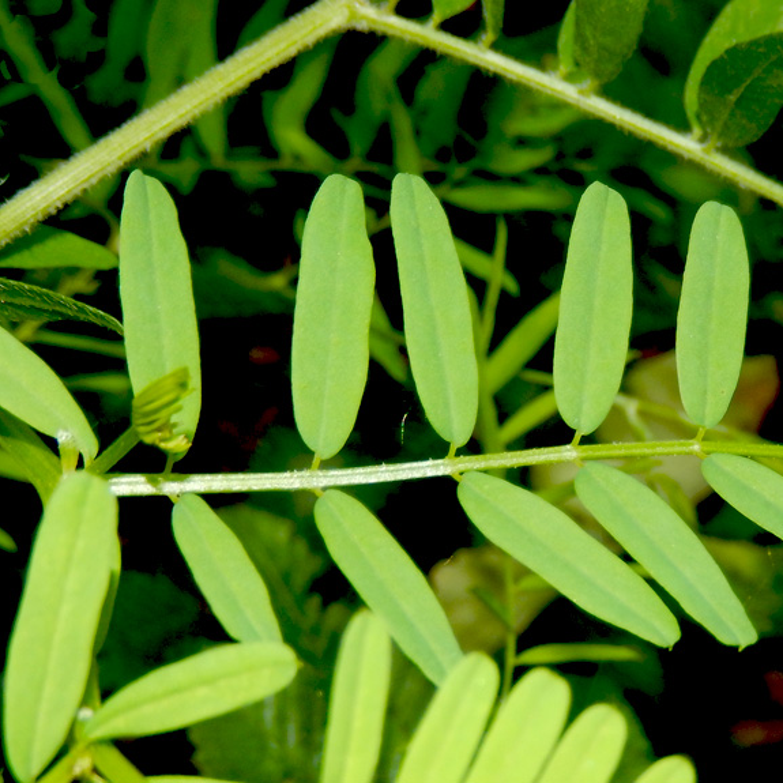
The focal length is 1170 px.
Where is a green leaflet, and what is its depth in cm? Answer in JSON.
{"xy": [332, 316], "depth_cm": 9.6}
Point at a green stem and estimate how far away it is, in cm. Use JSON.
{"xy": [436, 467], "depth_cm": 9.6}
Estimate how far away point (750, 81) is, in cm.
11.5
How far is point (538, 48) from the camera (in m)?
0.143
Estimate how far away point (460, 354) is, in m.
0.100
